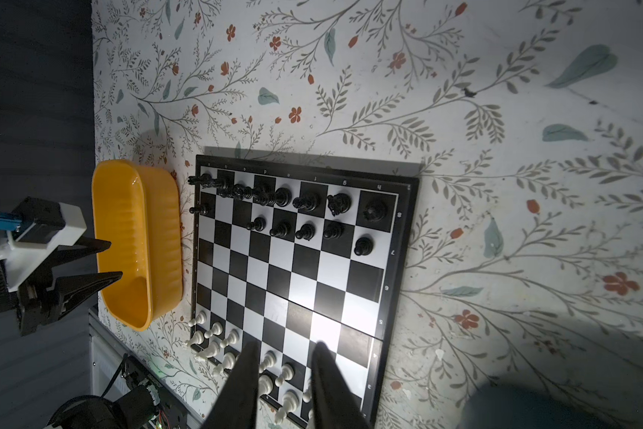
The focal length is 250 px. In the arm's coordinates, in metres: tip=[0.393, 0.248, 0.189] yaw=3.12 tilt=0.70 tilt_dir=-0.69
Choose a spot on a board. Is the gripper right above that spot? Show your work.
Board: at (297, 292)
Spot straight below the gripper: (379, 263)
Offset right in the picture ~ -0.087 m
Offset up in the picture ~ -0.043 m
Picture right, in the arm's axes = (cos(yaw), sin(yaw)) = (cos(3.12), sin(3.12)) = (-1.000, 0.022)
Picture up, in the arm's axes = (-sin(yaw), cos(yaw)) = (-0.022, -1.000)
Move = offset right * picture right + offset up * picture up = -0.087 * (-1.000, 0.022) + (-0.043) * (-0.022, -1.000) = (0.088, 0.041) m
Target = tip + move = (0.393, 0.248) + (0.088, 0.041) = (0.481, 0.289) m
Distance to move = sqrt(0.088**2 + 0.041**2) = 0.097 m
Lined up (within 0.02 m)? 0.097 >= 0.02, so no
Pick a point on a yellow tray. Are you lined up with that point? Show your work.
Yellow tray: at (148, 229)
Spot straight below the gripper: (379, 263)
Offset right in the picture ~ -0.300 m
Offset up in the picture ~ 0.015 m
Picture right, in the arm's axes = (cos(yaw), sin(yaw)) = (cos(3.12), sin(3.12)) = (-1.000, 0.022)
Picture up, in the arm's axes = (-sin(yaw), cos(yaw)) = (-0.022, -1.000)
Move = offset right * picture right + offset up * picture up = -0.300 * (-1.000, 0.022) + 0.015 * (-0.022, -1.000) = (0.300, -0.022) m
Target = tip + move = (0.393, 0.248) + (0.300, -0.022) = (0.693, 0.226) m
Distance to move = sqrt(0.300**2 + (-0.022)**2) = 0.301 m
Lined up (within 0.02 m)? 0.301 >= 0.02, so no
